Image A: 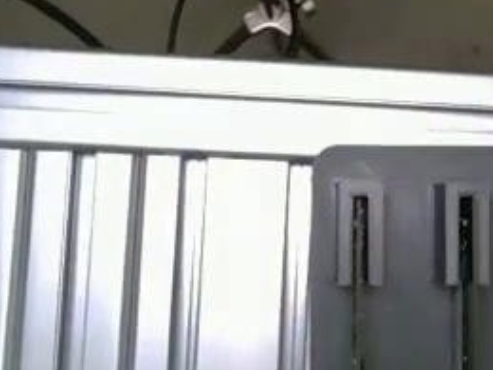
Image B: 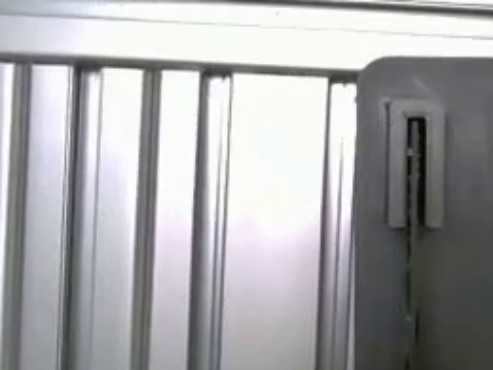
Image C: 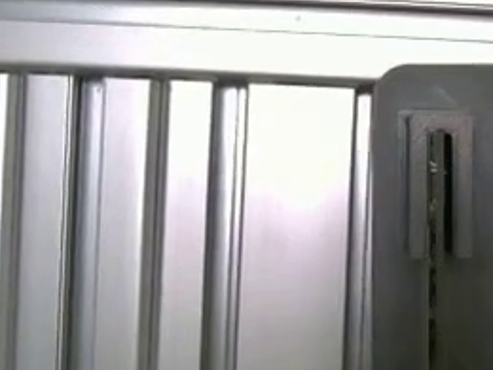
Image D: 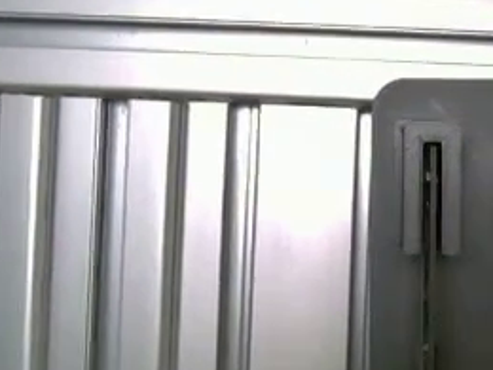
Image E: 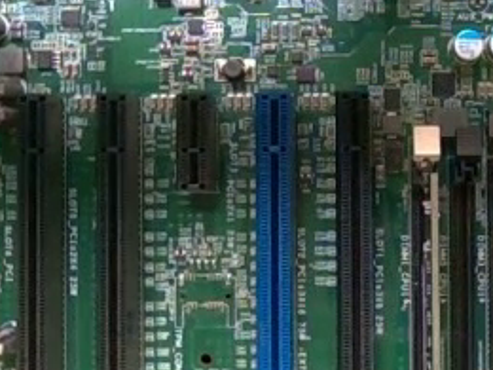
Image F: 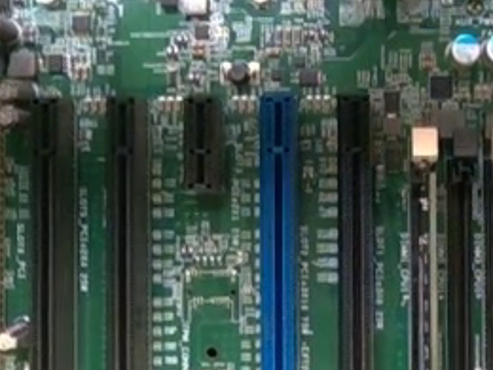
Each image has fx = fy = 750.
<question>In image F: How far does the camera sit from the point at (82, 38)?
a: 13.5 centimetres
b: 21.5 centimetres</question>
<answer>b</answer>
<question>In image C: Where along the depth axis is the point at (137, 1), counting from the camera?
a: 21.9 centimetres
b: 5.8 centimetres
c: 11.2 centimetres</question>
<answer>a</answer>
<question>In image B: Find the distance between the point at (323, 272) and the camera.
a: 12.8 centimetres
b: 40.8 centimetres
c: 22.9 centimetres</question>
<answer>c</answer>
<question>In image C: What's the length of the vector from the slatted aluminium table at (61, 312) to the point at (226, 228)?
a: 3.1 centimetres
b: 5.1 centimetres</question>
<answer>b</answer>
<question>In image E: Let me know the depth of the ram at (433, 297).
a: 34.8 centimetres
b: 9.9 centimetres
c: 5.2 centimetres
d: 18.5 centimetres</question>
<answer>d</answer>
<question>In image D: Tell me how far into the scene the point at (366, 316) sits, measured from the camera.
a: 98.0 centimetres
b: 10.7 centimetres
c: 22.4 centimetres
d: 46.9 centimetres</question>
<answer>c</answer>
